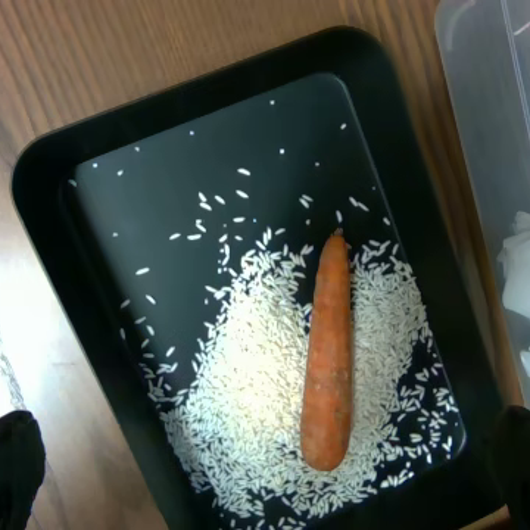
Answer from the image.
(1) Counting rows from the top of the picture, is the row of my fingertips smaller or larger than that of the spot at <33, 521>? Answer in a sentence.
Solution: The row number is smaller for the fingertips.
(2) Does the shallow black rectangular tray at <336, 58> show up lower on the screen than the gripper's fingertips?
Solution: No.
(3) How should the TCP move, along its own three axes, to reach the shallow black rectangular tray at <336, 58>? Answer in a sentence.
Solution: Measured from the fingertips in the tool frame, the shallow black rectangular tray at <336, 58> lies 39 mm to the right, 60 mm up and 201 mm forward.
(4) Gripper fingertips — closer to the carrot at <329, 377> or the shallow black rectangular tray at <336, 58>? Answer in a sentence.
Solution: If you compare the carrot at <329, 377> and the shallow black rectangular tray at <336, 58>, the one nearest the gripper jaws is the carrot.
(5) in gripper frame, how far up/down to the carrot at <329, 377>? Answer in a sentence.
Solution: For the arm to point straight at the carrot at <329, 377>, its up/down shift in the gripper frame is 94 mm down.
